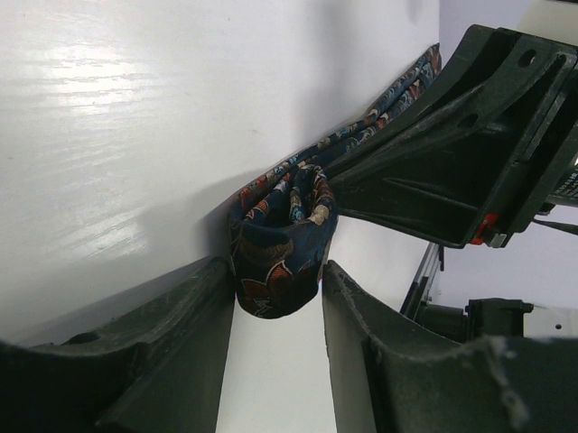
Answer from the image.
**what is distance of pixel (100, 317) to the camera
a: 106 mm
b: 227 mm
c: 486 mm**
a: 106 mm

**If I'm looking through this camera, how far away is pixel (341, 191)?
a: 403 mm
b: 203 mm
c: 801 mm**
b: 203 mm

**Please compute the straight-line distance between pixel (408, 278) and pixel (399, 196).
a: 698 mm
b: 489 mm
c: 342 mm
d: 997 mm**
c: 342 mm

